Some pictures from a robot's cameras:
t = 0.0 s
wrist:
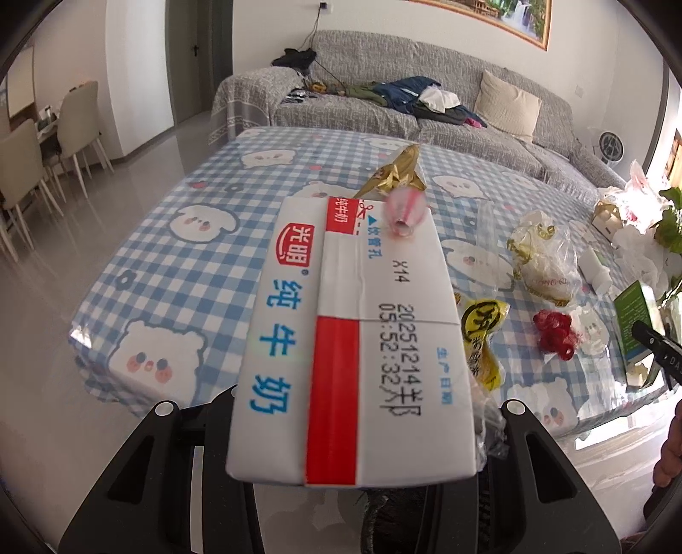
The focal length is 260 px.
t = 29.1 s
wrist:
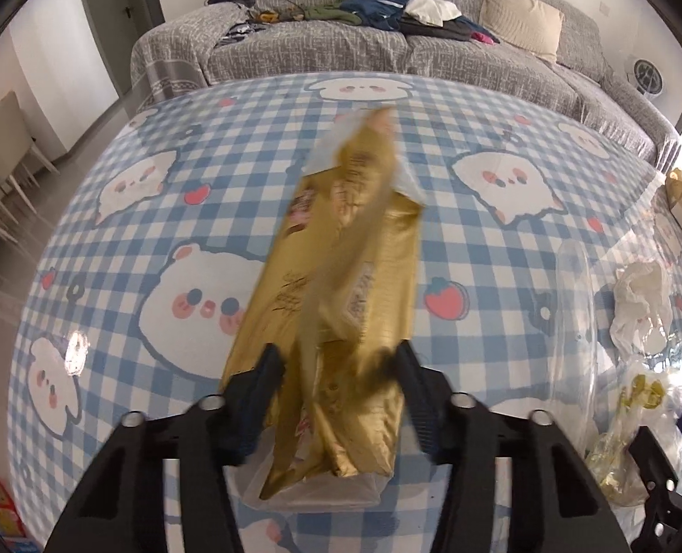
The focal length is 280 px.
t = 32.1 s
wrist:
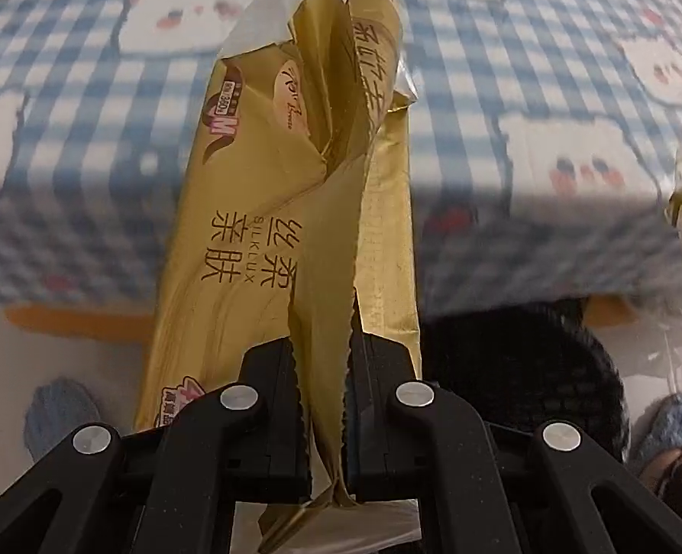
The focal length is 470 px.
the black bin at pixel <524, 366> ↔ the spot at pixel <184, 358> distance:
43.9 centimeters
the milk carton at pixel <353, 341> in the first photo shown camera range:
6.3 centimeters
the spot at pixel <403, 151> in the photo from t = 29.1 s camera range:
20.4 centimeters
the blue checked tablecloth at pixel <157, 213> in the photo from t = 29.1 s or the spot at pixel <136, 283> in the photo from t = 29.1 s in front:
The spot at pixel <136, 283> in the photo from t = 29.1 s
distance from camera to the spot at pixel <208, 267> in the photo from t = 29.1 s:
15.5 centimeters
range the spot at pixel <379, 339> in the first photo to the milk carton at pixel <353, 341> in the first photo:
0.6 centimeters
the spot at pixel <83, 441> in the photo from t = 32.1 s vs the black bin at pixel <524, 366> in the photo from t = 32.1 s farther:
The black bin at pixel <524, 366> in the photo from t = 32.1 s
